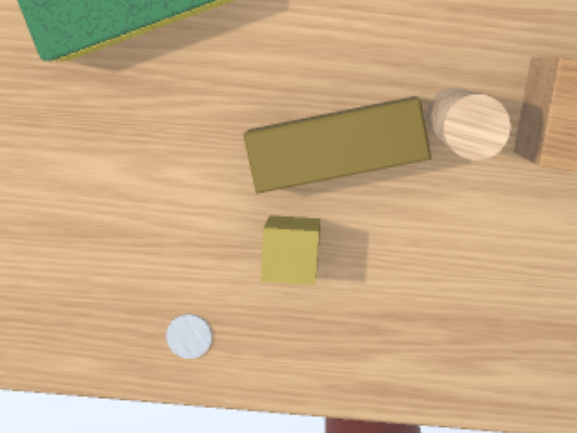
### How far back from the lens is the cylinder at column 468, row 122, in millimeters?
The depth is 299 mm.

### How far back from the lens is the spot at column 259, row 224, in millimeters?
The depth is 385 mm.

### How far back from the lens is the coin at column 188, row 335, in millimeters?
The depth is 400 mm.

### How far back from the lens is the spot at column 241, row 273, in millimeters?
The depth is 392 mm.

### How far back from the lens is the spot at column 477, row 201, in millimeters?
The depth is 372 mm.

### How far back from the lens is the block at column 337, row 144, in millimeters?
The depth is 344 mm.

